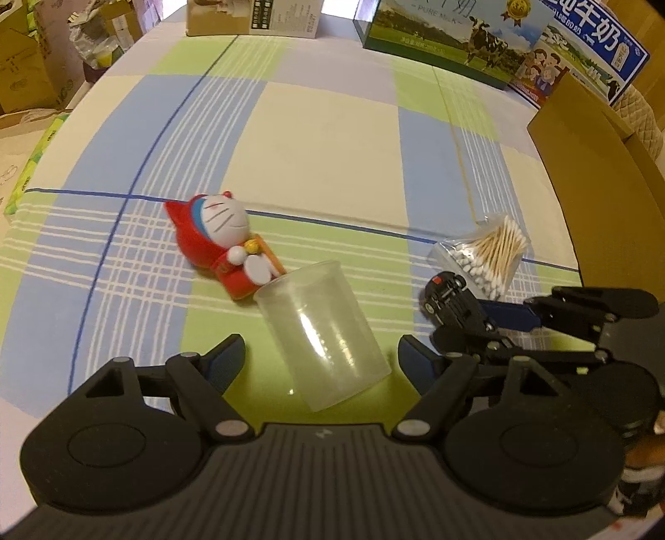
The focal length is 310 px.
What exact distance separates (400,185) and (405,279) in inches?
3.51

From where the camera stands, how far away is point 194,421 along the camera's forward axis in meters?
0.065

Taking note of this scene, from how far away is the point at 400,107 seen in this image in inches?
12.34

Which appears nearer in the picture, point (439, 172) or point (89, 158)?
point (89, 158)

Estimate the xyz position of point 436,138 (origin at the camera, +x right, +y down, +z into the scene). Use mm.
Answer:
(122, -137, 301)

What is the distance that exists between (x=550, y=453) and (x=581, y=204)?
1.213ft

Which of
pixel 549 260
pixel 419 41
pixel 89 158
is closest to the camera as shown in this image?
pixel 89 158

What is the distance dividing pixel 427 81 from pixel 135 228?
0.401 metres

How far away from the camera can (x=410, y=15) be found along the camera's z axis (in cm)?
31.4

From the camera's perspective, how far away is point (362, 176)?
0.827 ft

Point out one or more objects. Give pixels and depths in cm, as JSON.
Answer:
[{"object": "red cat figurine", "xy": [225, 244], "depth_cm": 16.1}]

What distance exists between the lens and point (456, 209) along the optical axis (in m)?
0.260

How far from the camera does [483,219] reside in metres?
0.263

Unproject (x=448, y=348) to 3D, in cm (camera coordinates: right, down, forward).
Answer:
(8.2, 5.5, 18.9)

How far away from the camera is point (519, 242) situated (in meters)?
0.234

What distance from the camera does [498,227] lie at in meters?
0.234

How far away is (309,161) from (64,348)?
23.5 cm

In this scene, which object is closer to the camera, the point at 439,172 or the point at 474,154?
the point at 439,172
